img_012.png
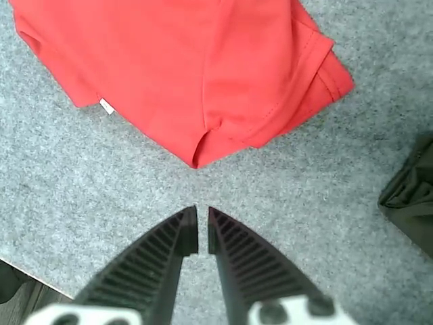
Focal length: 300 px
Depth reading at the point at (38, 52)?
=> 9.9 in.
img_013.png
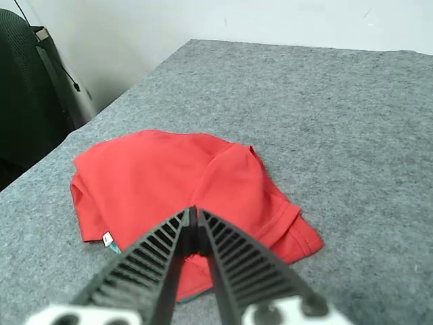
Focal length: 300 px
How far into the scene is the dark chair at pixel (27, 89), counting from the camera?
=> 20.4 in.
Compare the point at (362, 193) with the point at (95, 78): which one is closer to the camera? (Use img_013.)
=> The point at (362, 193).
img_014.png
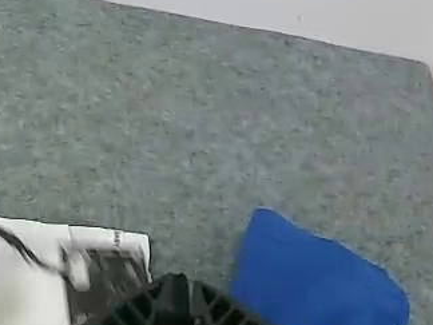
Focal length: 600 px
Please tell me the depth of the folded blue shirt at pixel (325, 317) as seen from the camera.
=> 16.7 in.
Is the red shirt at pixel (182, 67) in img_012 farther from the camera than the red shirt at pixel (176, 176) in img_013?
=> Nope.
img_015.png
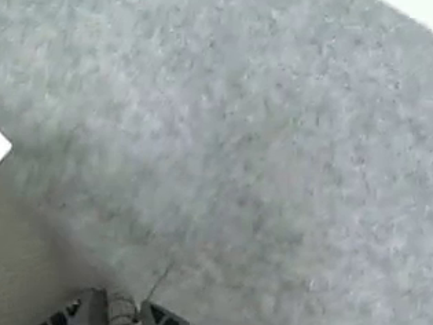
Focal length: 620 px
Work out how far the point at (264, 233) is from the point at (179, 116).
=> 2.5 in.
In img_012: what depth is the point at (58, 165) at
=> 10.6 in.
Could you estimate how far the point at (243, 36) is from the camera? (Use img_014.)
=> 24.0 in.
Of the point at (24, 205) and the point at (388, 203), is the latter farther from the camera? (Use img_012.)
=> Nope.
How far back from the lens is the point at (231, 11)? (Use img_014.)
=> 23.8 in.
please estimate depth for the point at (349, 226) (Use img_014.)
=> 20.0 in.
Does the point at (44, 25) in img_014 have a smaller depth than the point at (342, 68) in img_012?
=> Nope.
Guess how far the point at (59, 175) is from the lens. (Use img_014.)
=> 17.4 in.
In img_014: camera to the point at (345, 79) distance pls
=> 24.6 in.
